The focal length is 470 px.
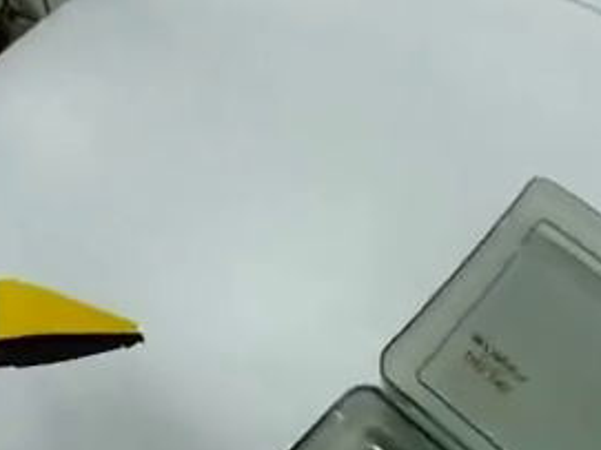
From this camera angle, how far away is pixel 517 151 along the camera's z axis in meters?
0.234

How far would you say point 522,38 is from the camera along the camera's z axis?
0.961ft

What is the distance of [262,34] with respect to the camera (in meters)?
0.346

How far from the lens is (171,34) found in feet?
1.262

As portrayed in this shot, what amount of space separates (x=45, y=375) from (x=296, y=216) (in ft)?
0.515

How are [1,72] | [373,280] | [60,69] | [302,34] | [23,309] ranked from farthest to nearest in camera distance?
1. [1,72]
2. [60,69]
3. [302,34]
4. [373,280]
5. [23,309]

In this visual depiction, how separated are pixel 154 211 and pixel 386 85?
159mm

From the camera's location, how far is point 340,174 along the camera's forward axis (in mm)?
245

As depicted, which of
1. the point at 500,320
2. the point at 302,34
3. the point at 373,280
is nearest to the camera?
the point at 500,320

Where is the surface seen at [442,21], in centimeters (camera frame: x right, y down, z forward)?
(10.5, -15.7, 31.7)

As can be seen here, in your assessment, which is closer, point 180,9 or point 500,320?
point 500,320

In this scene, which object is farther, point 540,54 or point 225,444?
point 540,54

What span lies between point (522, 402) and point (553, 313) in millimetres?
37

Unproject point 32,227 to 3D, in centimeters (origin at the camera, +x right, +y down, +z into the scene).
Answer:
(-18.0, -0.7, 28.3)

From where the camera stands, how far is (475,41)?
0.972 ft

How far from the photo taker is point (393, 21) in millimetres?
326

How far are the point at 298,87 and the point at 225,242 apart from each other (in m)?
0.121

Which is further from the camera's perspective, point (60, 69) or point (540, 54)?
point (60, 69)

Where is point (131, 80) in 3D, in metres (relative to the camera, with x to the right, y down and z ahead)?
(-0.131, -0.123, 0.353)

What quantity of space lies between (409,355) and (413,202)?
97 millimetres

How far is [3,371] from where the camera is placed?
22.2 cm

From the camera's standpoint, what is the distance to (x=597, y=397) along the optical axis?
0.439ft

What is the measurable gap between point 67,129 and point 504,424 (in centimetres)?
35.5
